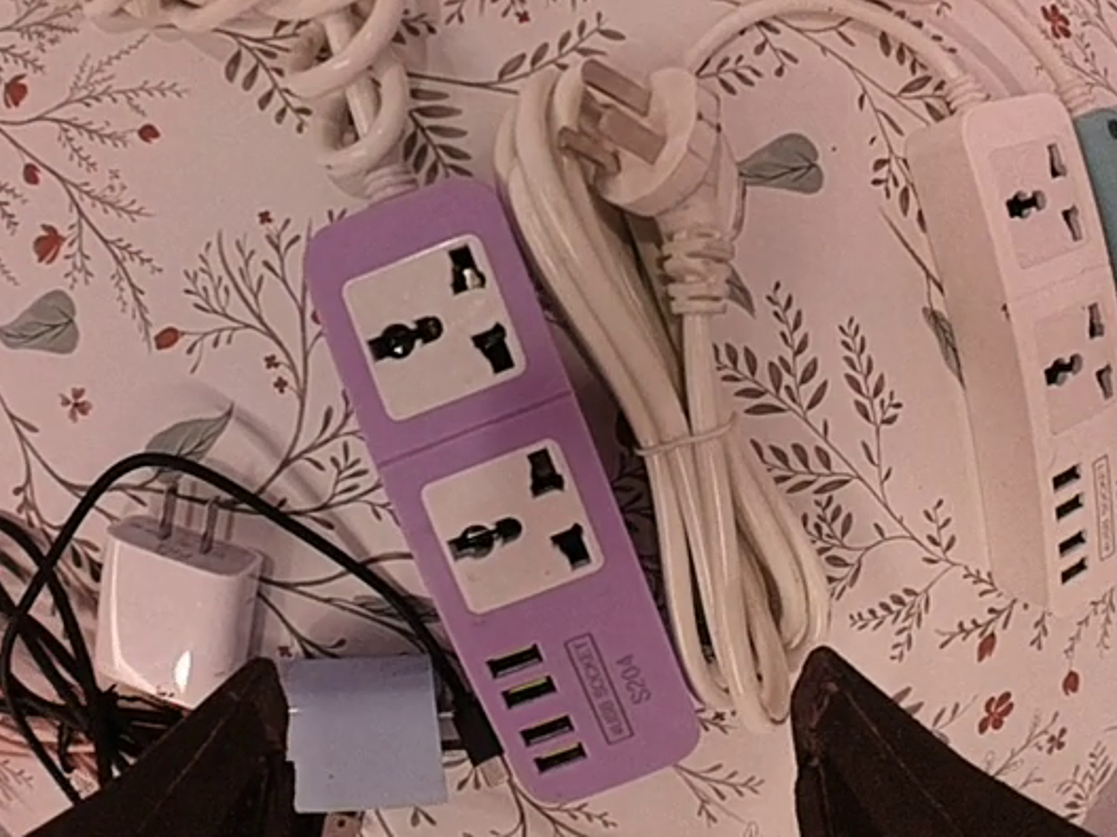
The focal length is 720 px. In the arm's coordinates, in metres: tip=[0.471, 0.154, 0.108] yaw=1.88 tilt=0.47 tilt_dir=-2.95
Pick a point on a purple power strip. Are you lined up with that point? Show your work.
Purple power strip: pixel (492, 471)
Going straight down, the gripper lands at: (520, 564)
Gap right in the picture ≈ -0.005 m
Gap up in the picture ≈ 0.023 m
Picture right, in the arm's axes = (cos(yaw), sin(yaw)) = (cos(1.88), sin(1.88)) = (-0.304, 0.953)
Picture up, in the arm's axes = (-sin(yaw), cos(yaw)) = (-0.953, -0.304)
Move = gap right × picture right + gap up × picture up = -0.005 × (-0.304, 0.953) + 0.023 × (-0.953, -0.304) = (-0.020, -0.012) m
New position = tip + move = (0.471, 0.154) + (-0.020, -0.012) = (0.451, 0.142) m
Length of the move = √((-0.020)² + (-0.012)²) = 0.023 m
Lined up (within 0.02 m)? 0.023 ≥ 0.02, so no
